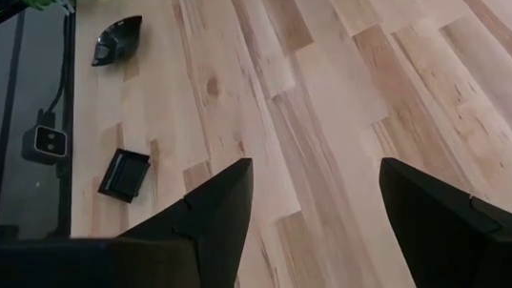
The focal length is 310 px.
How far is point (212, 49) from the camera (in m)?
0.46
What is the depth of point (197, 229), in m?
0.06
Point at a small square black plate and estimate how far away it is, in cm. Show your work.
Pixel: (128, 168)
Endpoints: (115, 198), (133, 153)
Apparent size = √((133 − 115)² + (198 − 153)²) = 48 px
Actual size ≈ 6.0 cm
Depth = focal length × actual size / apparent size = 310 × 6.0 / 48 = 38.8 cm
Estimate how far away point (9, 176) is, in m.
1.81
